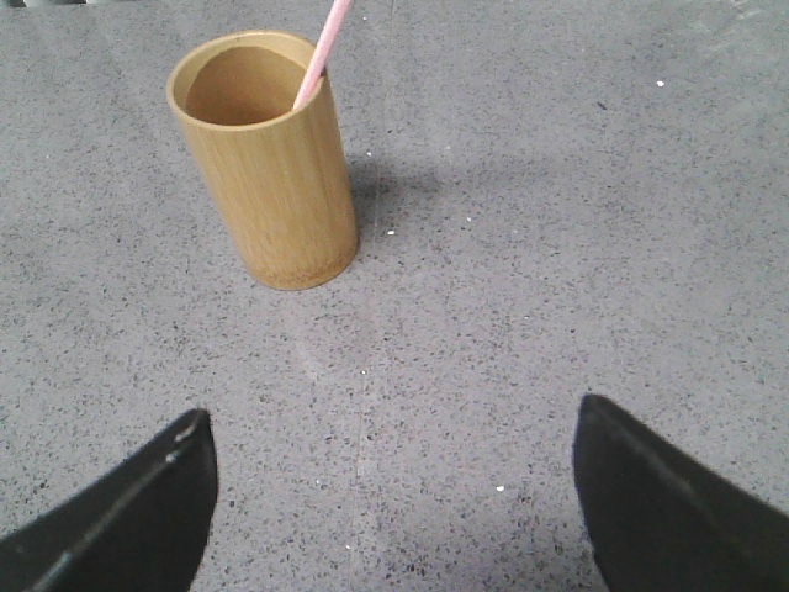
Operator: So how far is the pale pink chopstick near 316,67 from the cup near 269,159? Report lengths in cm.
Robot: Roughly 4.9 centimeters.
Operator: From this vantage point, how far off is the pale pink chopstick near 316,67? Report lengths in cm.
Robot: Roughly 29.0 centimeters.
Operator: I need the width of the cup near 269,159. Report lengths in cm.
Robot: Roughly 7.4 centimeters.
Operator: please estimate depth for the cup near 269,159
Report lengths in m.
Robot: Roughly 0.293 meters.
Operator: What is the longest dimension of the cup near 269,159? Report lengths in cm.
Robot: Roughly 14.7 centimeters.
